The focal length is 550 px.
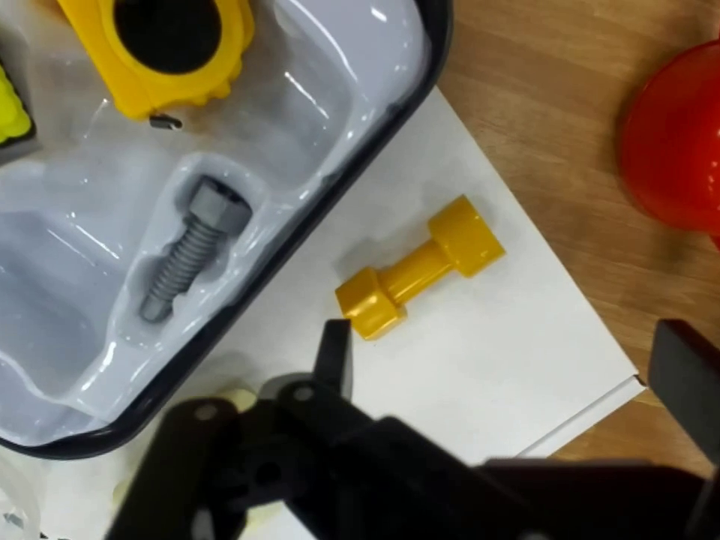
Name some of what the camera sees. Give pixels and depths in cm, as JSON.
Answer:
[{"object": "yellow dumbbell", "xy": [419, 271], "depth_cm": 21.9}, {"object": "white box", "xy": [521, 330], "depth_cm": 24.8}]

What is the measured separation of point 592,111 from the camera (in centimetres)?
32.3

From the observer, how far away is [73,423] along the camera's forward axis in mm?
211

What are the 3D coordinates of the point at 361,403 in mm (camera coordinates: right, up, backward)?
(1, -63, -259)

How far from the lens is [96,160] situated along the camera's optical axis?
0.676 feet

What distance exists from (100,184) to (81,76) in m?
0.04

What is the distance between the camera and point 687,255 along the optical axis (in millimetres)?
353

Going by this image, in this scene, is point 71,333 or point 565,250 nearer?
point 71,333

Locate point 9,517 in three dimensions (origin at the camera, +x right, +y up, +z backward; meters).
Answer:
(-0.160, -0.114, -0.265)

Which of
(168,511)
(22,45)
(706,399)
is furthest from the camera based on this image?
(22,45)

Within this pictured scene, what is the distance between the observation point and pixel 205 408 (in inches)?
4.29

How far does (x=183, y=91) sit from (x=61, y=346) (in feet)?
0.36

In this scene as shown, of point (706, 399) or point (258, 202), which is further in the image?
point (258, 202)

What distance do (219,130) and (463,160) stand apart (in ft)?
0.32

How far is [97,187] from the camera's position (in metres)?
0.21

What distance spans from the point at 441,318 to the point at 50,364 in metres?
0.15

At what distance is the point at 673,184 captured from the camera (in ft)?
0.92

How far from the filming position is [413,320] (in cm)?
24.6
